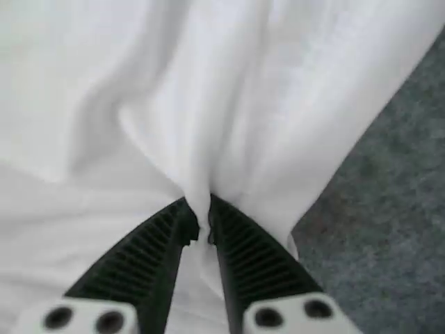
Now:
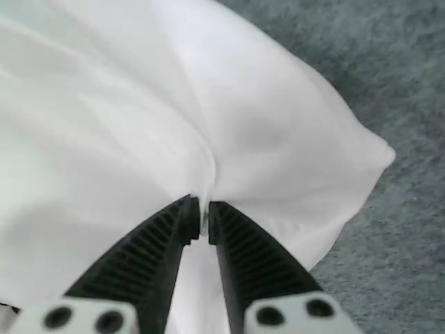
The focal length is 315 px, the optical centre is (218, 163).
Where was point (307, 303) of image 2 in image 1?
on the gripper
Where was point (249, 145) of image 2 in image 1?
hidden
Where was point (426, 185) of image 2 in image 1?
hidden
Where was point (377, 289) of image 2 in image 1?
out of view
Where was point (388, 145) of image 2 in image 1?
hidden
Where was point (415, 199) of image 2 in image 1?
hidden
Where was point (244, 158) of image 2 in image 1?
hidden
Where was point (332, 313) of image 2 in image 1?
on the gripper
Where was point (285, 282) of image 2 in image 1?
on the gripper
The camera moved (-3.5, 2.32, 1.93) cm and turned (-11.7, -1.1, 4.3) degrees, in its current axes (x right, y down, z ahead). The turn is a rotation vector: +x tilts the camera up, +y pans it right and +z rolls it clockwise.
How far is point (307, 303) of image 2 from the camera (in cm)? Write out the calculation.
Same point in image 1: it moves with the camera, so can't triangulate
Depth by eye ≈ 7.7 cm
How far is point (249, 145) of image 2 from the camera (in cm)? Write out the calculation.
Same point in image 1: hidden, so can't triangulate
Depth by eye ≈ 12.0 cm
